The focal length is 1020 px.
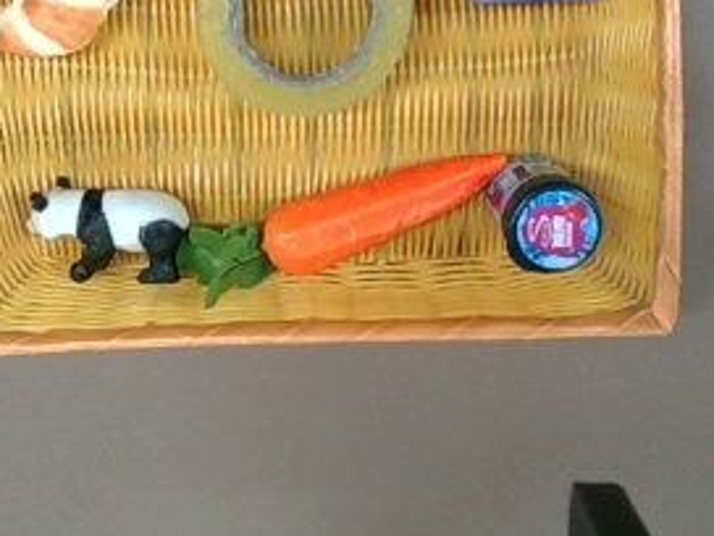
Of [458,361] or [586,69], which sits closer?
[586,69]

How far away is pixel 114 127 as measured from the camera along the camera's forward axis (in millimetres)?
583

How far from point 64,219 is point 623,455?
0.365 metres

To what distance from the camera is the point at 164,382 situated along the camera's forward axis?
625 mm

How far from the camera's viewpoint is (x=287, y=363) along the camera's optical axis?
624 millimetres

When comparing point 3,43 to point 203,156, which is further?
point 203,156

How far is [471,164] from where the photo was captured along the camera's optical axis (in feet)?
1.890

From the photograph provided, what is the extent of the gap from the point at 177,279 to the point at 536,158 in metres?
0.215

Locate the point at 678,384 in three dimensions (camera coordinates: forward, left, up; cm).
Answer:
(63.3, -19.5, -7.0)

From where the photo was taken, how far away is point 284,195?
1.955 ft

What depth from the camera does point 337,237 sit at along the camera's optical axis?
0.570 metres

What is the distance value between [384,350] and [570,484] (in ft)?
0.473

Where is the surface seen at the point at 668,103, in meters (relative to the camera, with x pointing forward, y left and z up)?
(0.523, -0.161, 0.085)

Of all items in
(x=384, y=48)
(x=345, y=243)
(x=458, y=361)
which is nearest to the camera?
(x=384, y=48)

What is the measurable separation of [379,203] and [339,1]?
118 mm

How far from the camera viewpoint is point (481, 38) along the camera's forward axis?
1.890ft

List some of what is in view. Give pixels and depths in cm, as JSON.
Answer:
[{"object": "tape", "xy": [219, 14], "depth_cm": 52.2}, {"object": "tray", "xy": [271, 332], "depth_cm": 55.3}]

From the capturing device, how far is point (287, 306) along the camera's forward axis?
569 millimetres
